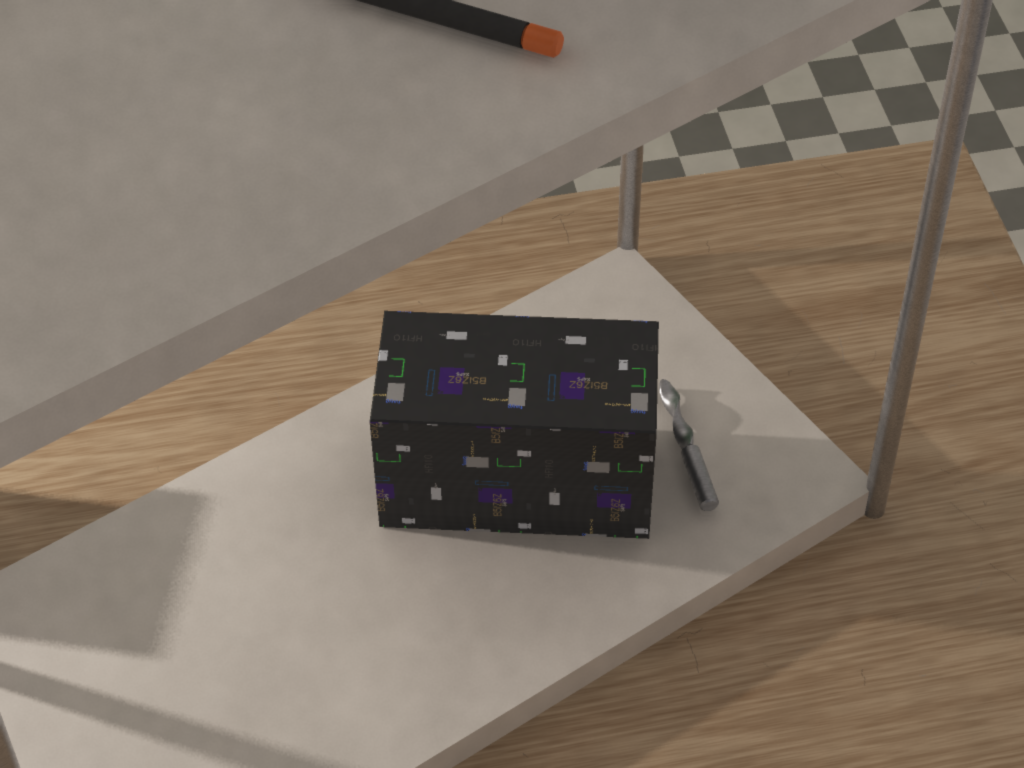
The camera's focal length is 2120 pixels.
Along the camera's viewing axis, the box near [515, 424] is 34.9 inches out.
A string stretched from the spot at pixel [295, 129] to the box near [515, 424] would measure 10.0 inches.
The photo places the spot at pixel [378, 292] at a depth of 41.9 inches.
